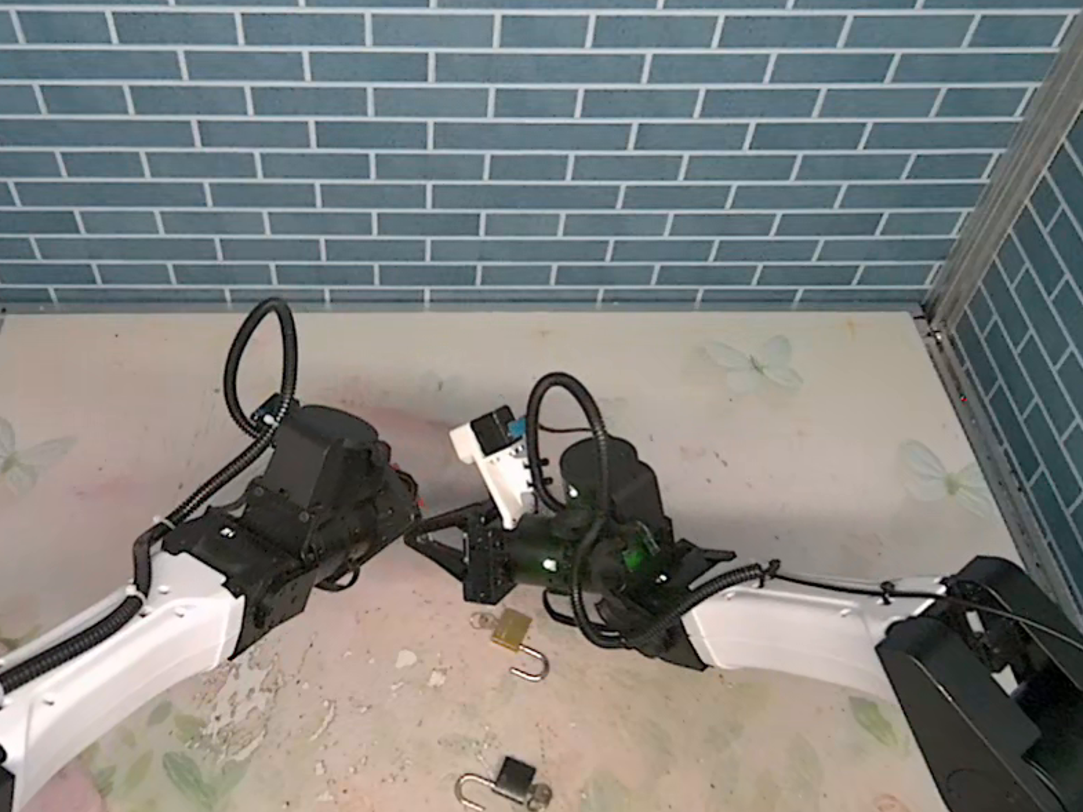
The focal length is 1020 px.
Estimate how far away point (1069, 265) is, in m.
1.052
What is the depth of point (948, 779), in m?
0.512
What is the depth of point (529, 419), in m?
0.780
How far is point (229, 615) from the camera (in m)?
0.591
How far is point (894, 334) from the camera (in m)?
1.238
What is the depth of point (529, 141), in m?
1.085
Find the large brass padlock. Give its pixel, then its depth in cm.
(511, 629), 96.1 cm
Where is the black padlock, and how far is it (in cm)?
(519, 780), 86.8 cm
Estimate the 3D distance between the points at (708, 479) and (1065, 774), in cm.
60.6
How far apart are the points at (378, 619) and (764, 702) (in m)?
0.363
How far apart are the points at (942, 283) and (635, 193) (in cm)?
41.8
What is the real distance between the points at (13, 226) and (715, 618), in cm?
91.2
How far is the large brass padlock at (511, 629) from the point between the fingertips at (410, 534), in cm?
16.6
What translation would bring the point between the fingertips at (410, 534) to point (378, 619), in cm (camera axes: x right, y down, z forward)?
-3.2, 9.6, 10.7
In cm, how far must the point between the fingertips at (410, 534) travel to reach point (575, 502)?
18.6
